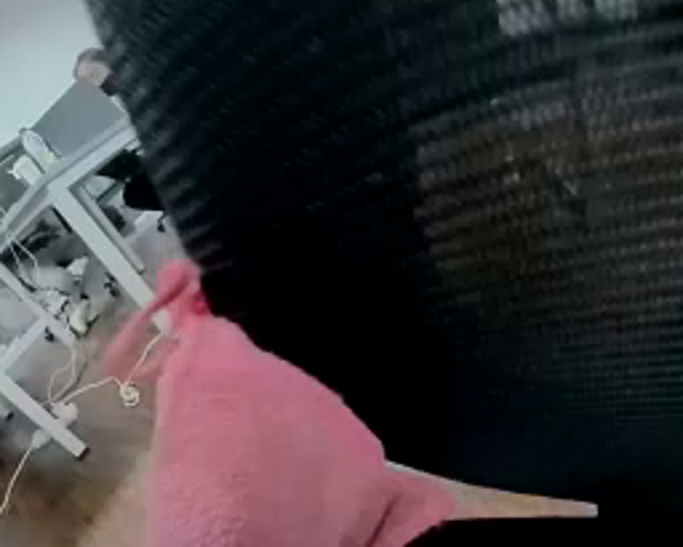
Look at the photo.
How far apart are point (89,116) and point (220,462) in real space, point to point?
1483 mm
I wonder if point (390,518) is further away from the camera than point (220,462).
yes
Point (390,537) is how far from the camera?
105 mm
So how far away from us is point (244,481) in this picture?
83 mm
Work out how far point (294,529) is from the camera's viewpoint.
85 mm
